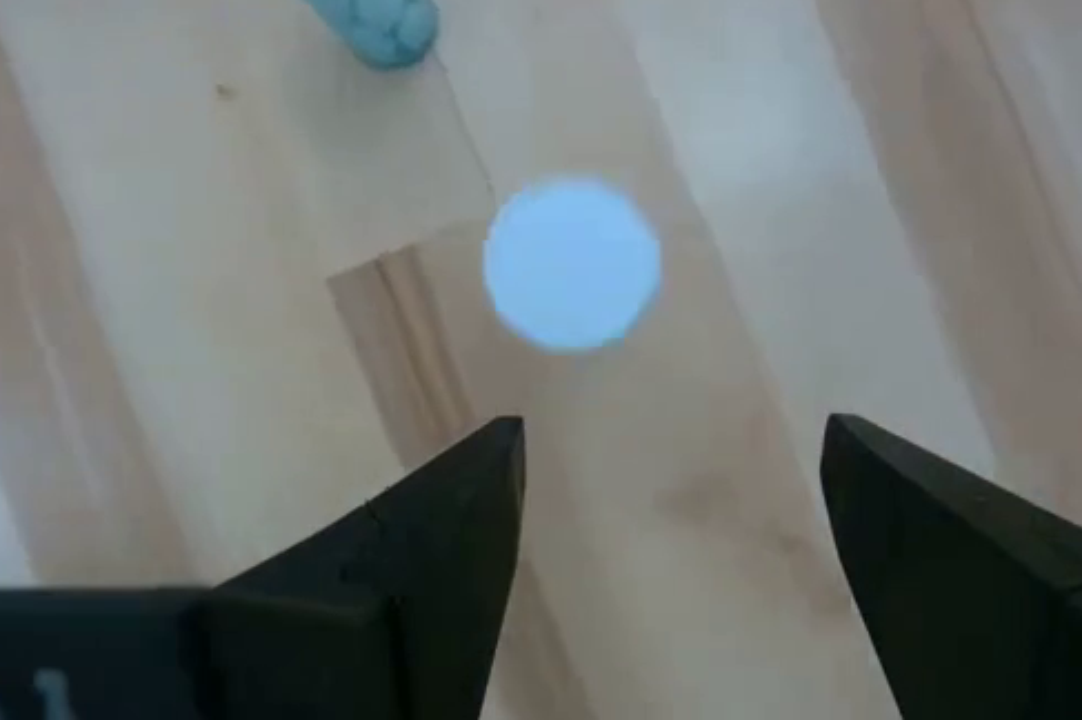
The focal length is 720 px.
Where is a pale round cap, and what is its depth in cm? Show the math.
Pixel: (574, 261)
Edge pixels: (483, 265), (658, 265)
Apparent size = 658 - 483 = 175 px
Real size ≈ 2.7 cm
Distance from the camera = focal length * real size / apparent size = 720 * 2.7 / 175 = 11.1 cm
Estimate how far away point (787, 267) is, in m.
0.171
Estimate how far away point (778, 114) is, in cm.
17.1
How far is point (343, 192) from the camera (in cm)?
16.9
